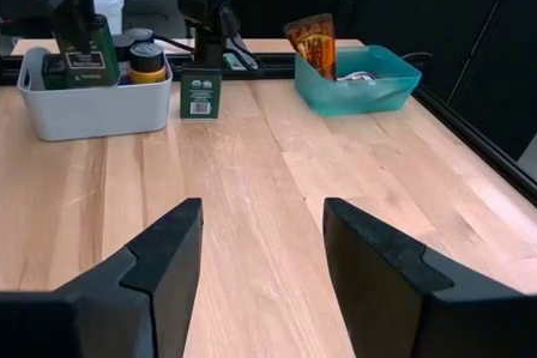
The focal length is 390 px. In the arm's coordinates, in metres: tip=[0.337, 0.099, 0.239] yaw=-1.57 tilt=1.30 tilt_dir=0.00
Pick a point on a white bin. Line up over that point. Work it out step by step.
White bin: at (94, 111)
Going straight down, the gripper lands: below the picture
Offset right in the picture ≈ -0.181 m
Offset up in the picture ≈ 0.353 m
Picture right, in the arm's axes = (cos(yaw), sin(yaw)) = (cos(-1.57), sin(-1.57)) = (0.001, -1.000)
Picture up, in the arm's axes = (-sin(yaw), cos(yaw)) = (1.000, 0.001)
Move = offset right · picture right + offset up · picture up = -0.181 · (0.001, -1.000) + 0.353 · (1.000, 0.001) = (0.353, 0.181) m
Target = tip + move = (0.337, 0.099) + (0.353, 0.181) = (0.690, 0.280) m
Distance to move = √(0.353² + 0.181²) = 0.397 m
Lined up to begin with (within 0.02 m)? 0.397 ≥ 0.02, so no
